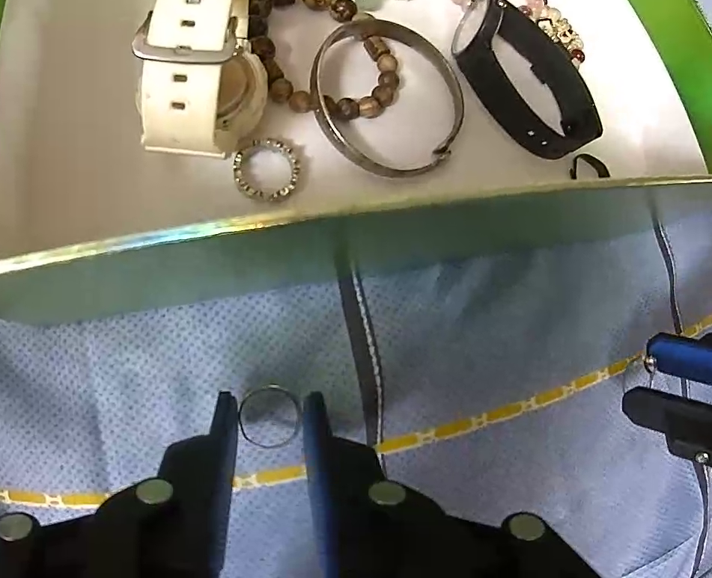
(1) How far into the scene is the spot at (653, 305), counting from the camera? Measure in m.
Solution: It's about 0.18 meters away.
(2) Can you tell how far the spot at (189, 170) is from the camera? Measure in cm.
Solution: I'd say 14 centimeters.
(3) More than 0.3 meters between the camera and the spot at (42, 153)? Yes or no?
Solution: No.
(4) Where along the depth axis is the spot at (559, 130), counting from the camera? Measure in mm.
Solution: The depth is 183 millimeters.
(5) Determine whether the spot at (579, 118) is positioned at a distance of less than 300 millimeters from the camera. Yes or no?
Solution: Yes.
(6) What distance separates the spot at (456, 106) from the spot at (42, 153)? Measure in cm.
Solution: It comes to 15 centimeters.
